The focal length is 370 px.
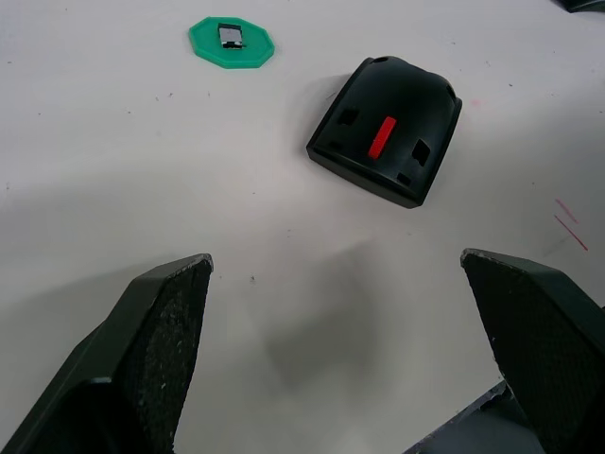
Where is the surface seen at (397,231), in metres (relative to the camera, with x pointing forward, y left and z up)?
(0.162, -0.041, -0.002)

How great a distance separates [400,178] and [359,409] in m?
0.093

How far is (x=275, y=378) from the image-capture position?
0.117 metres

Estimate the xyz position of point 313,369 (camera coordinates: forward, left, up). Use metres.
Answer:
(0.122, -0.003, -0.047)

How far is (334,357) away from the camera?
4.94 inches

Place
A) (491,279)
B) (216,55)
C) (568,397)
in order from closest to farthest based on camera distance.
(568,397), (491,279), (216,55)

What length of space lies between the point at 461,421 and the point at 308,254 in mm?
78

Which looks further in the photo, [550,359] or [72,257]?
[72,257]

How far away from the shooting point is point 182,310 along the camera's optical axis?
0.258 feet

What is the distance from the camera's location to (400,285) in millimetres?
145

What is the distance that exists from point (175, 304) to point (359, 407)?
0.075m

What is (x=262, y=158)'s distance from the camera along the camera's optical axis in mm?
169

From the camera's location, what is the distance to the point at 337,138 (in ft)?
0.541

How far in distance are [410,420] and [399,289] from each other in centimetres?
4.5

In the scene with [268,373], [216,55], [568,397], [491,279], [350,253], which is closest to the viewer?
[568,397]

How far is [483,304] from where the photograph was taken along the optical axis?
0.092m

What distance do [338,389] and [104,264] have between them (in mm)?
89

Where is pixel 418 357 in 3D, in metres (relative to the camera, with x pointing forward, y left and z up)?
(0.130, -0.040, -0.046)

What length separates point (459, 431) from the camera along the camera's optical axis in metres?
0.122

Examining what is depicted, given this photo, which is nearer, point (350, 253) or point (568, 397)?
point (568, 397)

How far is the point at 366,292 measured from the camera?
14.1 cm

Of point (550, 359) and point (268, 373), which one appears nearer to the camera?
point (550, 359)
